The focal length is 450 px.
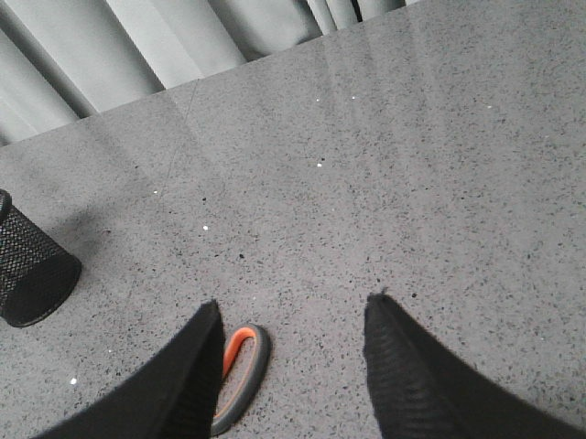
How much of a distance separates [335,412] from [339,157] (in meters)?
0.22

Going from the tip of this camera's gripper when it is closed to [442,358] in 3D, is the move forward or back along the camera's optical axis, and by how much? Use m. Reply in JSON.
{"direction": "back", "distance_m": 0.036}

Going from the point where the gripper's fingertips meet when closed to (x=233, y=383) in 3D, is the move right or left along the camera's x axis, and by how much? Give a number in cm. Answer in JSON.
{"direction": "left", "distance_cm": 4.2}

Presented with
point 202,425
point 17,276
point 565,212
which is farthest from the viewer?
point 17,276

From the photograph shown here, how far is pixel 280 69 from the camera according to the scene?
569 mm

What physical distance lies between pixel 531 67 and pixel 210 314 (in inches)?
15.67

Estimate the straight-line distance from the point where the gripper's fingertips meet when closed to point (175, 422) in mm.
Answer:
51

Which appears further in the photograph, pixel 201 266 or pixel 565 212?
pixel 201 266

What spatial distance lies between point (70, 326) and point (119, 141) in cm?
28.9

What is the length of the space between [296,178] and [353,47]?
21.8cm

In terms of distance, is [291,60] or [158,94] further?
[158,94]

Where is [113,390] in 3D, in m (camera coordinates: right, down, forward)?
(-0.030, 0.030, 0.074)

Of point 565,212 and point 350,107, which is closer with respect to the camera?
point 565,212

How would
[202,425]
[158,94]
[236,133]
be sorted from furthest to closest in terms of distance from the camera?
[158,94] > [236,133] > [202,425]

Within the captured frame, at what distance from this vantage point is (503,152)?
0.34 metres

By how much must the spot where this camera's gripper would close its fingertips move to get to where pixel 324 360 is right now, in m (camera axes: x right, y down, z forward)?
(0.017, 0.062, 0.163)

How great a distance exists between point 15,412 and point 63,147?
411 millimetres

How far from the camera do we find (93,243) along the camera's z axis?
46.1cm

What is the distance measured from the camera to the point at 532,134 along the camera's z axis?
34.2 centimetres

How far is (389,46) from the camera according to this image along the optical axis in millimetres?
507

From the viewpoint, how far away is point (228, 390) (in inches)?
11.45

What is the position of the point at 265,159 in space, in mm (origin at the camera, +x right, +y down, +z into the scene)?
(-32, -51, 451)

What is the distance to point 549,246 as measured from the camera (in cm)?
27.6

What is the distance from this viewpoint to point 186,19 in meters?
0.58

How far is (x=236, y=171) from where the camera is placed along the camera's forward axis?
45.4 cm

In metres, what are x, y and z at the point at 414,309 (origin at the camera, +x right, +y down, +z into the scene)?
(0.074, 0.062, 0.281)

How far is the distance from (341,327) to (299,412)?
57 millimetres
